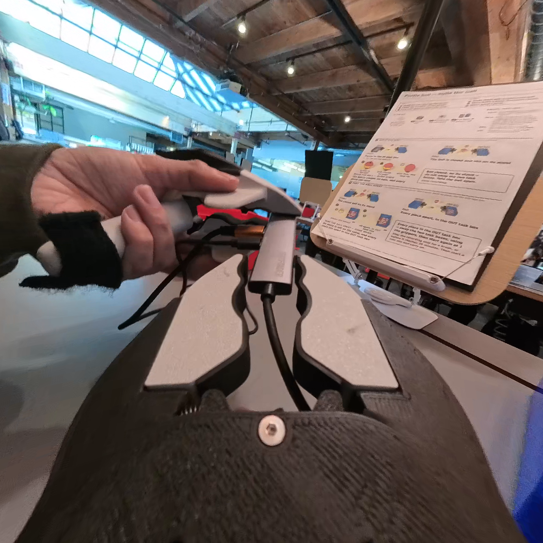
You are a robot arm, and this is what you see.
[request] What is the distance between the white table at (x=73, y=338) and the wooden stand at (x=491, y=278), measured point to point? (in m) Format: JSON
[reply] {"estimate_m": 0.521}
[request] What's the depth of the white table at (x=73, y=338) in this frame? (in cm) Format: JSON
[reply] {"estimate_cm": 21.3}
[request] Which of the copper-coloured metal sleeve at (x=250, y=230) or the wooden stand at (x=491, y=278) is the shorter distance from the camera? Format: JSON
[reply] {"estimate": "copper-coloured metal sleeve"}
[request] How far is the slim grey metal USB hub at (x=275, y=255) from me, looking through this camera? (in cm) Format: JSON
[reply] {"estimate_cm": 13.3}
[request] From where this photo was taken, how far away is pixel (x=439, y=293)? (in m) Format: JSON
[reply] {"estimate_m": 0.359}
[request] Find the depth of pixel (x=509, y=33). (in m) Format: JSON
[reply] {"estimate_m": 2.288}
